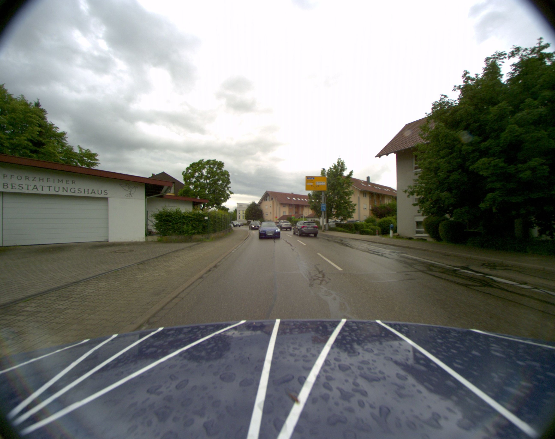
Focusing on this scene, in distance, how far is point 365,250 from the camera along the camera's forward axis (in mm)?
10598

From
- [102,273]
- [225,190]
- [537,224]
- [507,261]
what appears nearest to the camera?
[102,273]

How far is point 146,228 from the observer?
11.8 metres

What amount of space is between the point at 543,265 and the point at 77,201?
20314mm

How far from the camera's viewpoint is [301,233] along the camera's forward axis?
57.9 ft

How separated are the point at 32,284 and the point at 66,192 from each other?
7380 mm

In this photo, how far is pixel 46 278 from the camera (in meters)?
5.31

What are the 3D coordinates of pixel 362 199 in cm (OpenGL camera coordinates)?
(1908, 498, -4446)

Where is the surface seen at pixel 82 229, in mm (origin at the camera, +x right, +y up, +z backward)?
(-10431, -424, -10385)

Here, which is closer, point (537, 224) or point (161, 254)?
point (161, 254)

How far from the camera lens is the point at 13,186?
8844 millimetres

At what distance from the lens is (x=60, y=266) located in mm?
6667

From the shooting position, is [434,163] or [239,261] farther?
[434,163]

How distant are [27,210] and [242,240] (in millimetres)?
11445

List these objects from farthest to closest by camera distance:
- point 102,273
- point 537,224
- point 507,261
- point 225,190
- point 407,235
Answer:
point 225,190, point 407,235, point 537,224, point 507,261, point 102,273

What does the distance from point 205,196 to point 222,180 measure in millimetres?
3347

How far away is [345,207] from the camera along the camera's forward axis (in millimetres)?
30713

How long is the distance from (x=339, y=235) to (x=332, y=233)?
2.45m

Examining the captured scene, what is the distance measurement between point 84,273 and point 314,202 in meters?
27.6

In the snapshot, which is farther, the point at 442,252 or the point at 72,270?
the point at 442,252

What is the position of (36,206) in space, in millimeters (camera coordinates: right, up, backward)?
(-11744, 735, -9460)

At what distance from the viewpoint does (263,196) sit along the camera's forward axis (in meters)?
75.1

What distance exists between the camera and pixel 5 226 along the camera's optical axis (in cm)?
890
